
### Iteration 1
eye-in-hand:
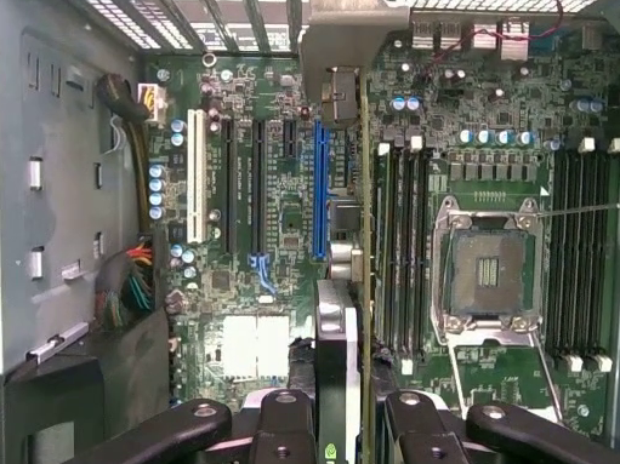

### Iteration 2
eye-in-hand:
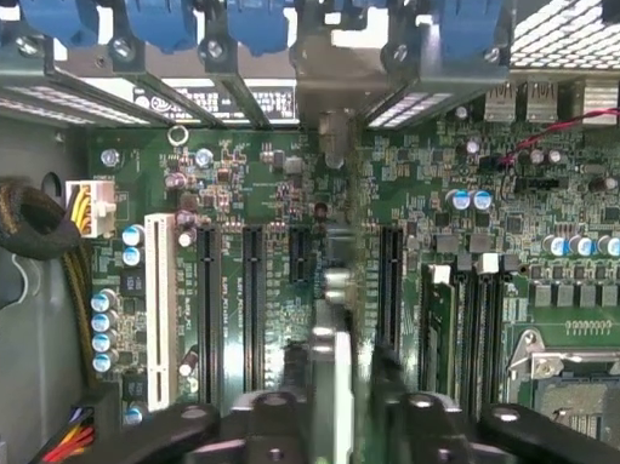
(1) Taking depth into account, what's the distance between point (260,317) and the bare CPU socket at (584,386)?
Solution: 15.6 cm.
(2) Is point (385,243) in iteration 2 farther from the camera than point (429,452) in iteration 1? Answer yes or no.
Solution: Yes.
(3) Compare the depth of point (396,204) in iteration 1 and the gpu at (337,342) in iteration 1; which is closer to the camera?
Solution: The gpu at (337,342) in iteration 1.
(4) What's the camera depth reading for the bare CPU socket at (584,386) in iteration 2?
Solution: 22.4 cm.
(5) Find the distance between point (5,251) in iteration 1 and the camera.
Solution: 18.3 cm.
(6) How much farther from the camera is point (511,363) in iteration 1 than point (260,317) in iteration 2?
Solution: 11.5 cm.
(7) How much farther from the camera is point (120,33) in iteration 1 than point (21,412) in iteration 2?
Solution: 8.5 cm.
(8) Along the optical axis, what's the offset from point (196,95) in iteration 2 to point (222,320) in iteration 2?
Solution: 7.9 cm.
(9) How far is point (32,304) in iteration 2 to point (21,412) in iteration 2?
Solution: 4.0 cm.
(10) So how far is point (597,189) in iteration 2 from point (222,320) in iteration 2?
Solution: 18.0 cm.
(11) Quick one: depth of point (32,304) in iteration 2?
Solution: 18.6 cm.
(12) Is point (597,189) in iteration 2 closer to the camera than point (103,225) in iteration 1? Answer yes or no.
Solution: Yes.
